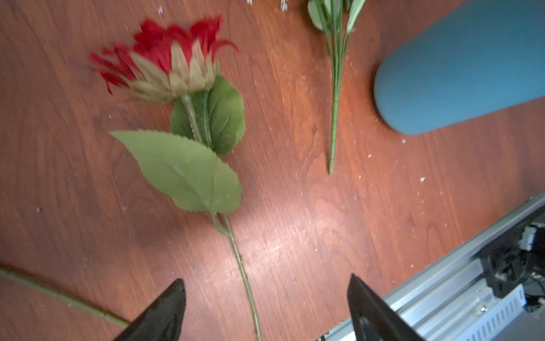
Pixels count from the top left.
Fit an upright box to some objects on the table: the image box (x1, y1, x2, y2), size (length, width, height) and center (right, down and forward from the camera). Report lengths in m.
1. red artificial flower: [90, 16, 236, 101]; [0.085, 0.034, 0.071]; [-0.074, -0.065, 0.145] m
2. green flower stem: [328, 20, 349, 175]; [0.142, 0.028, 0.030]; [0.066, -0.068, 0.209] m

